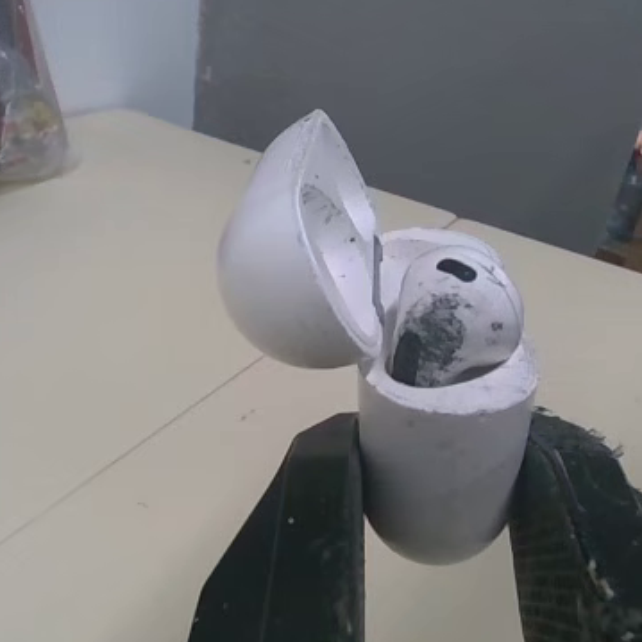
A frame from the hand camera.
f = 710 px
Moving the center of a region of interest from the earbud at (x=458, y=328) over to the lid, is the horizontal move to the left or right?
left
Placing a thin print of this photo face up on a lightbox and looking down, which side would the earbud at (x=458, y=328) appear on: right or left?
right
